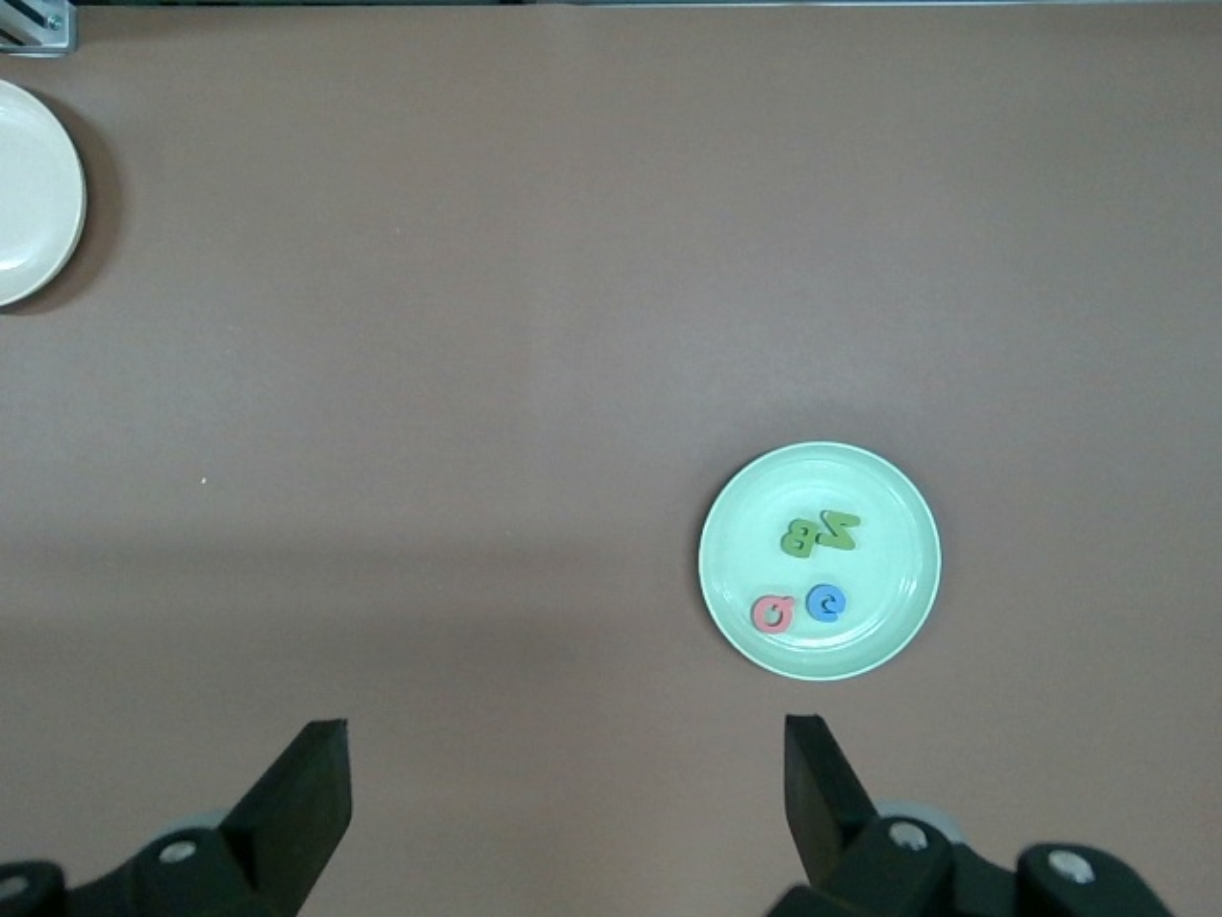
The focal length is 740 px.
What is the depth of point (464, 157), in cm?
63.3
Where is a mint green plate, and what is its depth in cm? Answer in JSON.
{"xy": [821, 553], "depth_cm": 63.0}
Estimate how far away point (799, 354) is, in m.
0.628
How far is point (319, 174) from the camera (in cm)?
63.8
